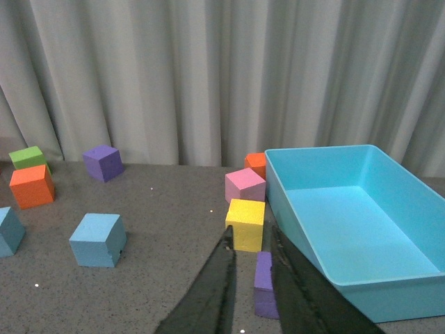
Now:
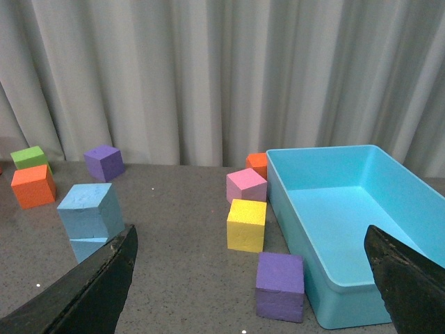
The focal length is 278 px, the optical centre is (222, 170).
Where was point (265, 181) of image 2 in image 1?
[263, 181]
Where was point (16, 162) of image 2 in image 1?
[14, 162]
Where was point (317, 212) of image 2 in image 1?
[315, 212]
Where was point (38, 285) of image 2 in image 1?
[37, 285]
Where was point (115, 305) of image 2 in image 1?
on the gripper
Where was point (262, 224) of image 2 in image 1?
[260, 224]
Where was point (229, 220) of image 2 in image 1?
[228, 219]
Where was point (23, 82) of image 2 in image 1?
[22, 82]
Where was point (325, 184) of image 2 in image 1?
[324, 184]
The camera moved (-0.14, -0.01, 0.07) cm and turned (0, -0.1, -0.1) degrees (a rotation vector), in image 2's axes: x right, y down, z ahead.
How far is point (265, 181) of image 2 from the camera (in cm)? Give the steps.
Same point in image 1: (263, 181)
Lens distortion: small
With the camera's turn undone = (263, 181) rotated by (0, 0.1, 0.1) degrees = (263, 181)
Disparity in x = 263 - 265 = -2 px, too small to triangulate
Depth by eye ≈ 52.1 cm
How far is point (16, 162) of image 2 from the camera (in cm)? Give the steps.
Same point in image 1: (14, 162)
Lens distortion: small
With the camera's turn undone = (14, 162) rotated by (0, 0.1, 0.1) degrees = (15, 162)
Disparity in x = 15 - 16 = -1 px, too small to triangulate
Depth by eye ≈ 60.9 cm
